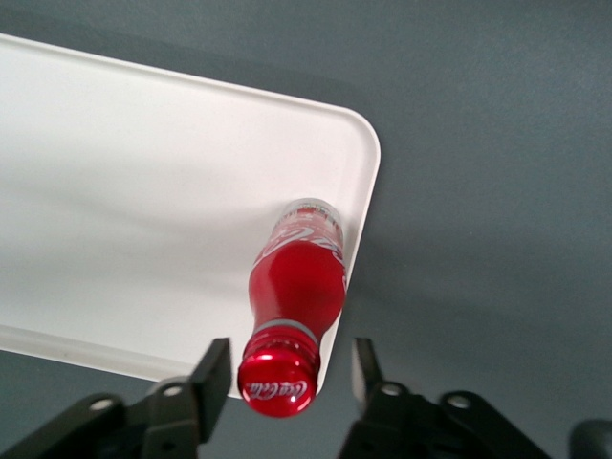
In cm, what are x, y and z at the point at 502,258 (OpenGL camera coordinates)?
(16.0, -2.4, -30.5)

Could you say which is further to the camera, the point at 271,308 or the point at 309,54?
the point at 309,54

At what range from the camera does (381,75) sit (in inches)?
10.54

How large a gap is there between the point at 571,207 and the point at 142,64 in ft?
1.145

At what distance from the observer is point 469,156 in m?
0.282

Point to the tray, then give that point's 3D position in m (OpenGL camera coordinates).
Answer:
[144,191], at (-0.134, 0.031, -0.297)

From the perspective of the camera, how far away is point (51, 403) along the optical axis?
362mm

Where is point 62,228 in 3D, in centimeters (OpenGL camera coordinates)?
(-20.9, 0.1, -30.8)

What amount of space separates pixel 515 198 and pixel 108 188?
32.7cm

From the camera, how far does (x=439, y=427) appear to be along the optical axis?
0.094m

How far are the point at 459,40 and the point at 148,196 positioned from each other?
0.863 ft

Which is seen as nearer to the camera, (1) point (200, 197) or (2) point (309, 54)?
(2) point (309, 54)

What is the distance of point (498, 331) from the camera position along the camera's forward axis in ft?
1.063

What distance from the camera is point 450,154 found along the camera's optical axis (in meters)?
0.282

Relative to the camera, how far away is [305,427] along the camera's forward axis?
36.1cm

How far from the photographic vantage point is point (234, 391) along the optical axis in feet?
1.135

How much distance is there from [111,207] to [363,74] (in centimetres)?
22.7

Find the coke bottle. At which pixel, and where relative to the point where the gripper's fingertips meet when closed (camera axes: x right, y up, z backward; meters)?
[295,288], offset (0.003, 0.027, -0.009)

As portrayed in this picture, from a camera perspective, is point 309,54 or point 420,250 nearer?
point 309,54
